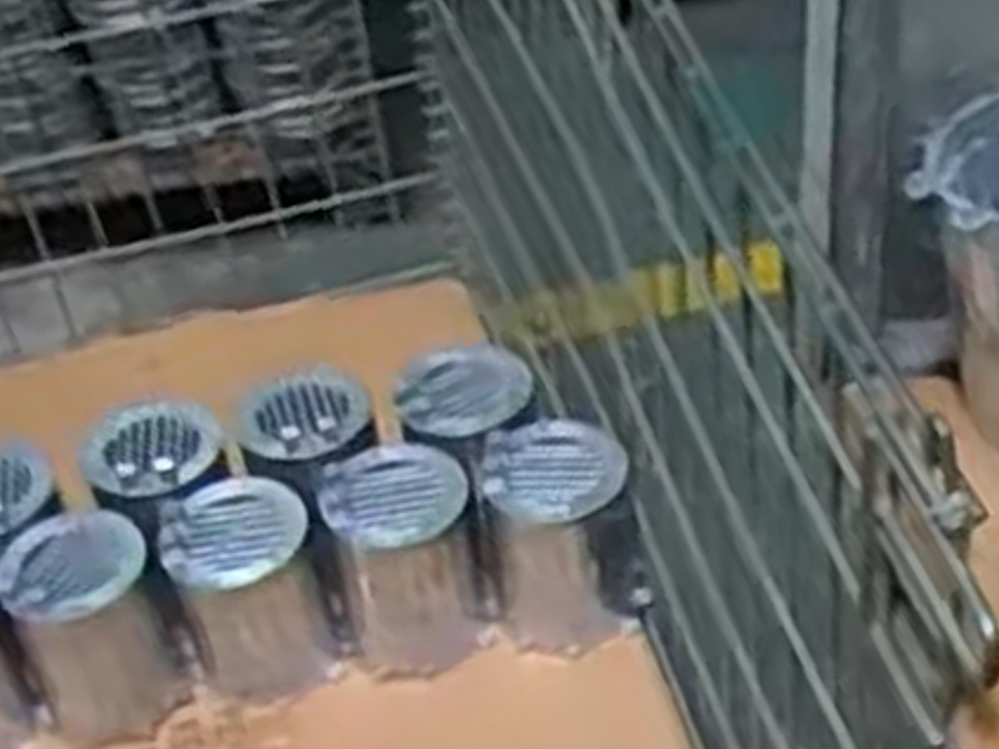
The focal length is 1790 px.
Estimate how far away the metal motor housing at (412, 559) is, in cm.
112.7
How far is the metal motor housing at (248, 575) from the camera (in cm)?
111.6
